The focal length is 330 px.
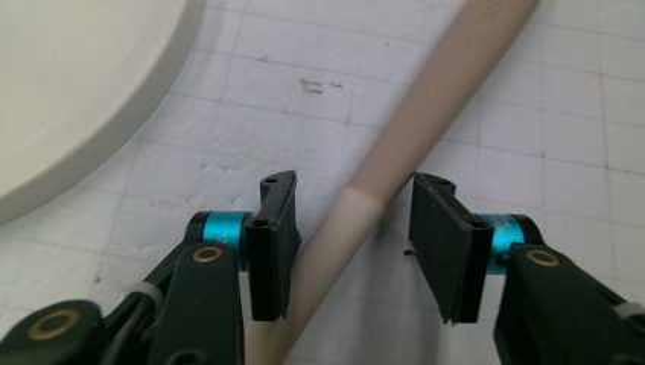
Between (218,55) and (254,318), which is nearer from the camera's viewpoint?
(254,318)

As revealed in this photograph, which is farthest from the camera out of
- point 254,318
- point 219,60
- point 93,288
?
point 219,60

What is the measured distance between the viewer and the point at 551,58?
0.431 ft

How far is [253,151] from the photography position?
0.12 m

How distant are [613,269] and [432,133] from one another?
7.9 centimetres

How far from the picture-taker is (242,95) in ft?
0.40

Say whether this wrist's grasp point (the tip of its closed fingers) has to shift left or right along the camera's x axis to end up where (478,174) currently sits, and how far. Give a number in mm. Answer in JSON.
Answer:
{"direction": "right", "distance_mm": 45}

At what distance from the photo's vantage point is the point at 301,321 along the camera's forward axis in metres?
0.09

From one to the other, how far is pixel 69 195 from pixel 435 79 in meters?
0.13

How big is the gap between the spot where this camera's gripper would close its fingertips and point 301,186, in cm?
1.8

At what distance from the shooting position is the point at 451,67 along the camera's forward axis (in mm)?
111

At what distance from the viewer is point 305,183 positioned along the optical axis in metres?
0.11

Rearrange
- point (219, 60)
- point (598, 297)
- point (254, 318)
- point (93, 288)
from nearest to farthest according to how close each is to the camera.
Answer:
point (598, 297), point (254, 318), point (93, 288), point (219, 60)

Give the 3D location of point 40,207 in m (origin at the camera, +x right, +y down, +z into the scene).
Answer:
(-0.092, 0.009, 0.107)

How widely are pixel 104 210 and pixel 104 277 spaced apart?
2.2cm

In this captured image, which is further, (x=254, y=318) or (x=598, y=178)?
(x=598, y=178)

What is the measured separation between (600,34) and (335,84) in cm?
11.4

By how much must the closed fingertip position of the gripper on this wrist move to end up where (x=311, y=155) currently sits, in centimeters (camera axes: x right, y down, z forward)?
(-1.4, -1.6, 0.4)

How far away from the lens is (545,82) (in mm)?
128

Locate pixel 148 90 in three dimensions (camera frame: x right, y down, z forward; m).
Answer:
(-0.059, -0.031, 0.112)

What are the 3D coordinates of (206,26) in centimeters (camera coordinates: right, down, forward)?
(-4.5, -6.1, 12.8)

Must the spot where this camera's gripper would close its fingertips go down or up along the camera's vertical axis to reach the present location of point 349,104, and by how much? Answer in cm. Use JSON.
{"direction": "up", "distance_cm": 3.5}

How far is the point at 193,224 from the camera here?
72 millimetres

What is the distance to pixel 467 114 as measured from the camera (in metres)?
0.12

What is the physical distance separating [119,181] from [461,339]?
0.402ft

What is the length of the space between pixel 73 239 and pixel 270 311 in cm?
7.6
